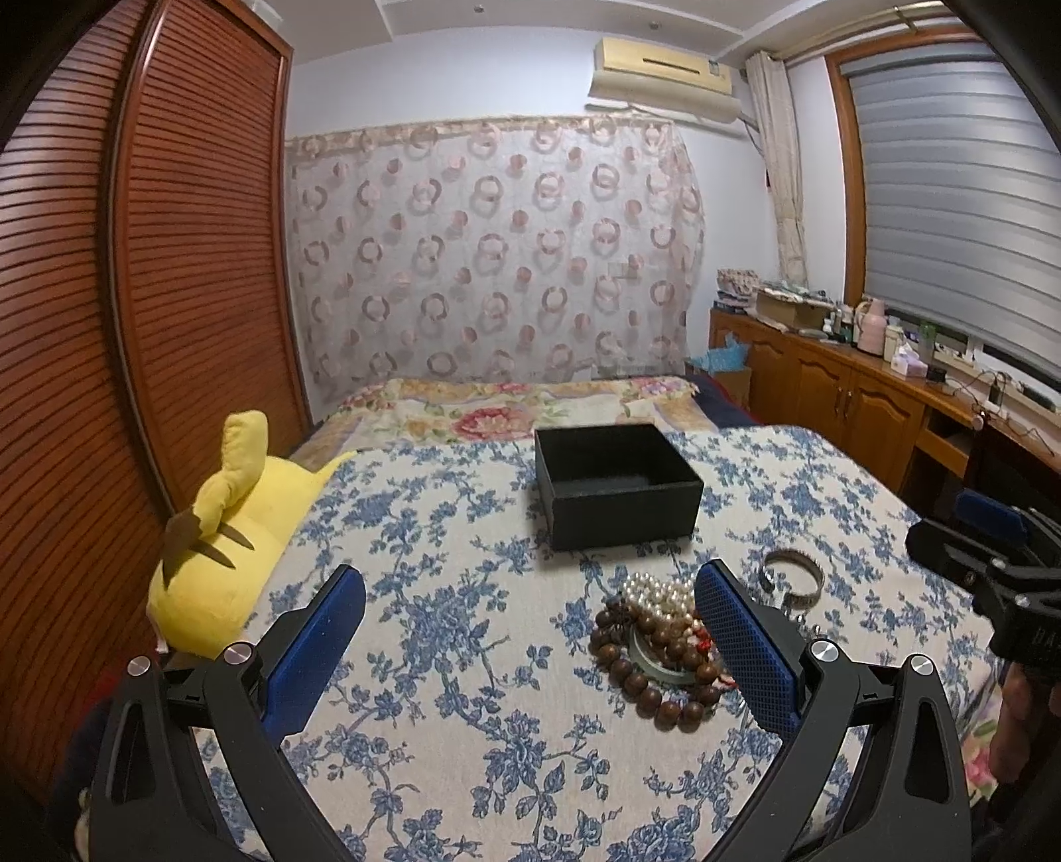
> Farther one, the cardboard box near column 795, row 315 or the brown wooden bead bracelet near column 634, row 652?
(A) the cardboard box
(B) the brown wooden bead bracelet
(A)
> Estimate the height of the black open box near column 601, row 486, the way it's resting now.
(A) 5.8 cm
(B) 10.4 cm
(A)
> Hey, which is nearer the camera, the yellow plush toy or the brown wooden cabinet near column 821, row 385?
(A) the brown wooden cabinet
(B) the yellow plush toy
(B)
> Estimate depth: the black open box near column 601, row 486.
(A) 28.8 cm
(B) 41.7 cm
(B)
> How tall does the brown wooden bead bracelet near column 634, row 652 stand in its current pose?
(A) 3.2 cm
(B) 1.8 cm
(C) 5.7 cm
(B)
